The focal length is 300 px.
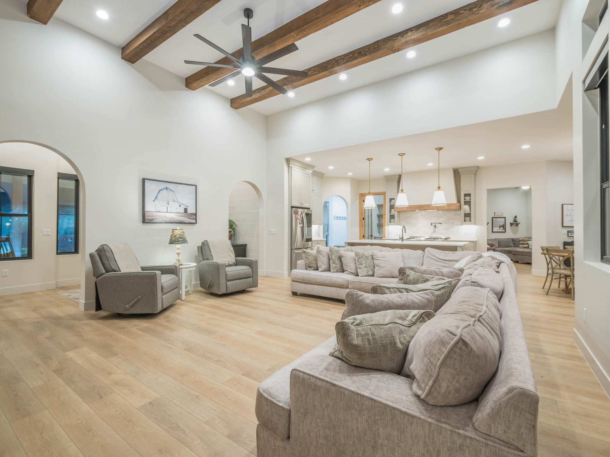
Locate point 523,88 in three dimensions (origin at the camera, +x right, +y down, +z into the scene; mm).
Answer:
(3103, -1985, 4296)

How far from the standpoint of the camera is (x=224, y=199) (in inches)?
248

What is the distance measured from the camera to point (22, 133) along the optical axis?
3.71 m

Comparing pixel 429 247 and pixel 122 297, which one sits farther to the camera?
pixel 429 247

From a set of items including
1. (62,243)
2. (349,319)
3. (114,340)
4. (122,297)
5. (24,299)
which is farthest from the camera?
(62,243)

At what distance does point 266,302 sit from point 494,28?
16.6 feet

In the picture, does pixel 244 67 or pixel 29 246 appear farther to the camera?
pixel 29 246

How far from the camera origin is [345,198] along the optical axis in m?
10.2

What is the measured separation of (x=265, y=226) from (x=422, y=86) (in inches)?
171

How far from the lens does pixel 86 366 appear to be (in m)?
2.51

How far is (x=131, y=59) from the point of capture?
469cm

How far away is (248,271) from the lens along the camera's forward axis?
17.5 feet

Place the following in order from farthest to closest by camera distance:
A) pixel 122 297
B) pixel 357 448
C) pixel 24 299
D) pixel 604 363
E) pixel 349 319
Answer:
pixel 24 299 > pixel 122 297 > pixel 604 363 > pixel 349 319 > pixel 357 448

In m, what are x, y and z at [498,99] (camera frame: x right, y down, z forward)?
(2.86, -1.91, 4.47)

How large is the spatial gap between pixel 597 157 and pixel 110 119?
5.98m

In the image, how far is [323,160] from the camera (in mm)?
7366

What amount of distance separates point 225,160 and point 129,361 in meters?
4.56

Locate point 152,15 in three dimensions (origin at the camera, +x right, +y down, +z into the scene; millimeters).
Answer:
(-2064, -2876, 4019)

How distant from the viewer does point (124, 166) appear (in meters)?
4.71

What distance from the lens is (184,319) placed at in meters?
3.82

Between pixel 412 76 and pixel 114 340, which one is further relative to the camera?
pixel 412 76

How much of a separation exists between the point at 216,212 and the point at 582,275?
18.3ft

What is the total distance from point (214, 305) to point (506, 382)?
165 inches
